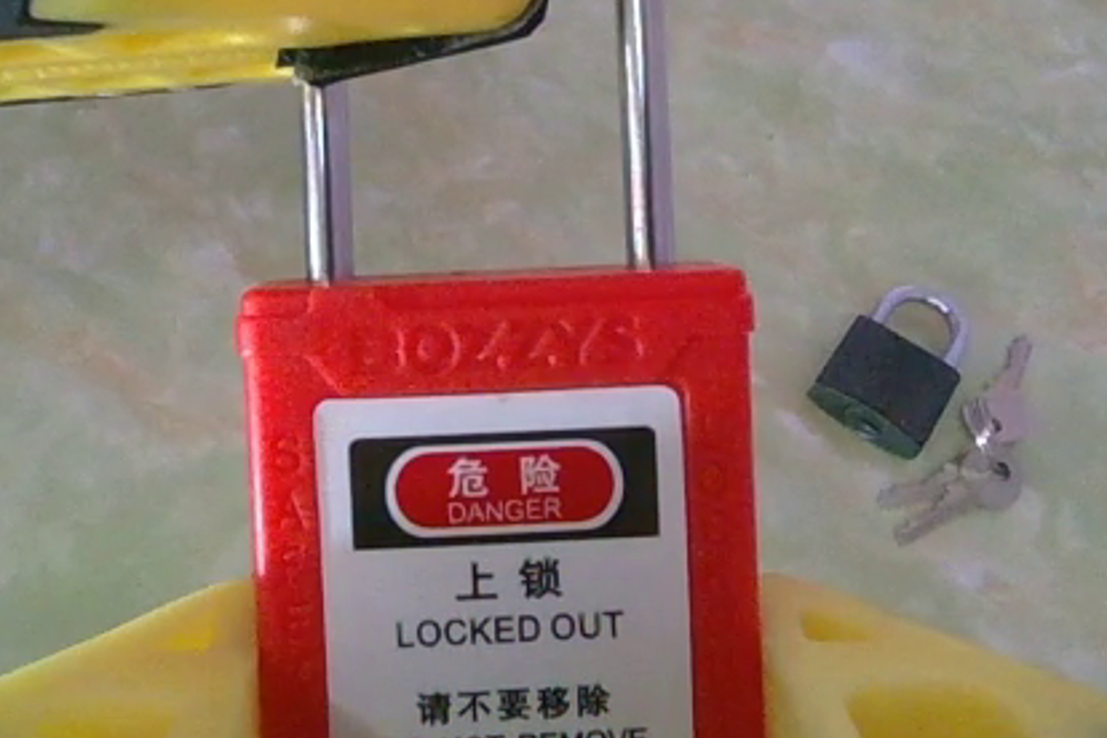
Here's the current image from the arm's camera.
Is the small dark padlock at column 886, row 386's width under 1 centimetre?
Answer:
Nope.
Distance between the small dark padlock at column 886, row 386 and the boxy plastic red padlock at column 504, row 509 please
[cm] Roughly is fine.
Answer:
23 centimetres.
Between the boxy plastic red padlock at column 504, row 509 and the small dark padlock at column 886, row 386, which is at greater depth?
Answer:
The small dark padlock.
